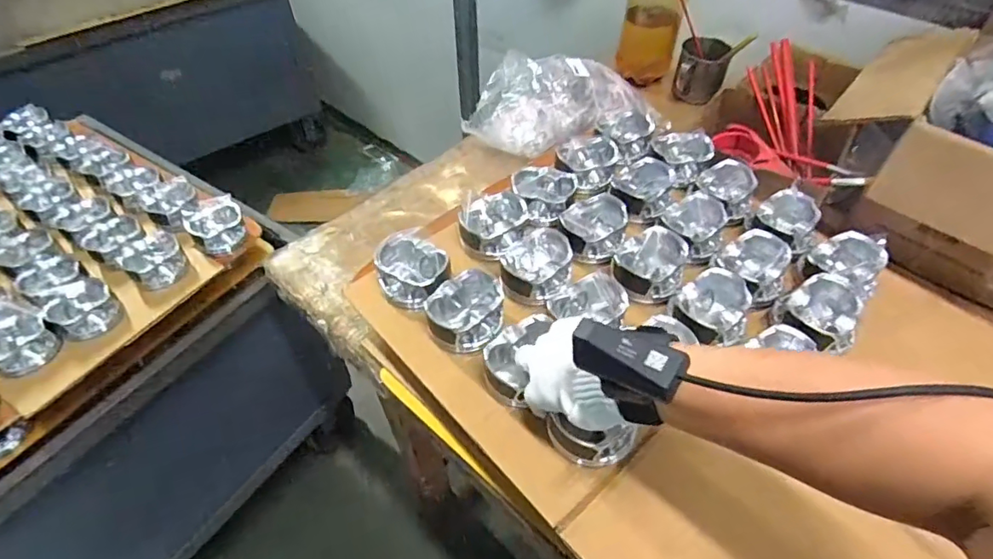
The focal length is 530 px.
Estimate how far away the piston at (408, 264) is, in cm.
59.1
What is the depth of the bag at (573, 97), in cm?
86.0
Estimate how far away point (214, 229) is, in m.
0.852
